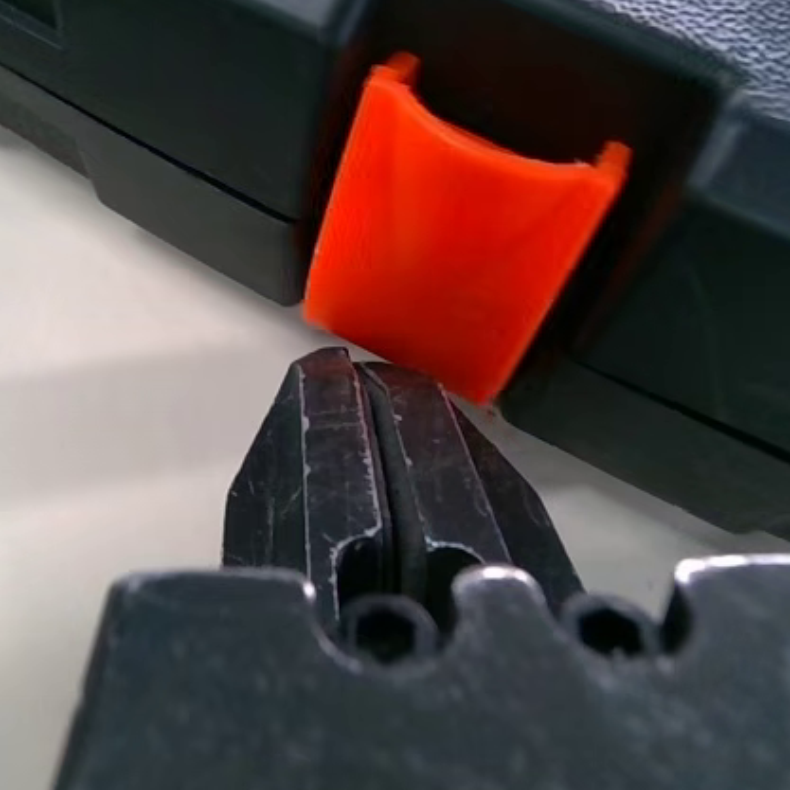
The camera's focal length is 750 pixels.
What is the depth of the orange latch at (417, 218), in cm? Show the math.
Actual span ≈ 2.7 cm
Edge pixels: (333, 183), (567, 281)
Apparent span = sqrt((567 - 333)^2 + (281 - 183)^2) = 254 px
Depth = focal length * actual span / apparent span = 750 * 2.7 / 254 = 8.0 cm
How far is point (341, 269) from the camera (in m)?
0.091
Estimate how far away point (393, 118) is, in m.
0.072
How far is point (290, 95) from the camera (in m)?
0.076
